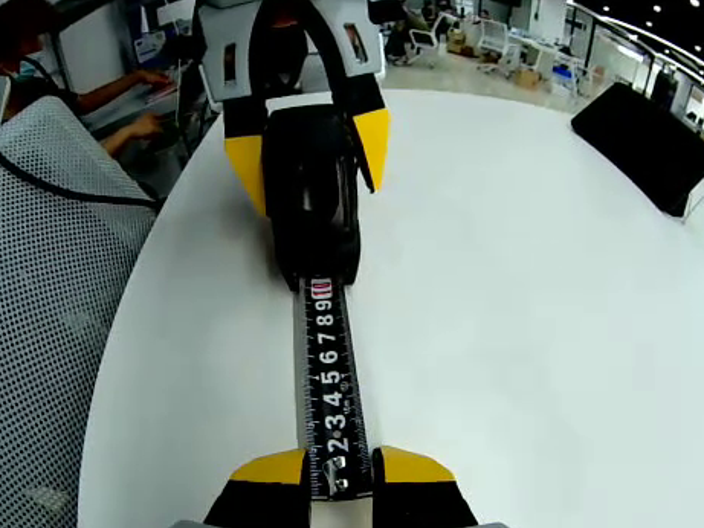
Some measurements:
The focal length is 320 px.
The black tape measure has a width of 2.3 cm.
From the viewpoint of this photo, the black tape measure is 11.6 cm away.
